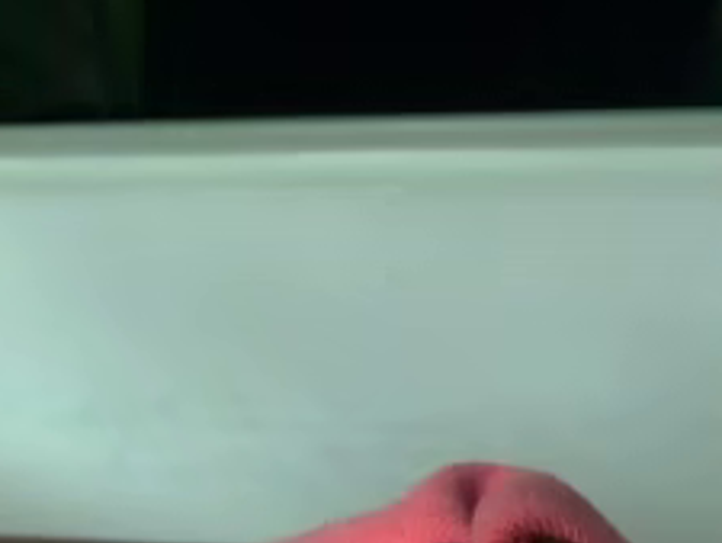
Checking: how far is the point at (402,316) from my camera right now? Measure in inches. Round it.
About 29 inches from the camera.
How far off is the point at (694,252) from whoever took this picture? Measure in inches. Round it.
Roughly 26 inches.
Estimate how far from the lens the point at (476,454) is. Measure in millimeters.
That's 802 millimeters.
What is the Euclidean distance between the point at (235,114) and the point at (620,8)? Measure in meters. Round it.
Best guess: 0.27 meters.
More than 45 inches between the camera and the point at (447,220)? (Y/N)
N
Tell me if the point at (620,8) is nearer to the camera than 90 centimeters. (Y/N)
Y
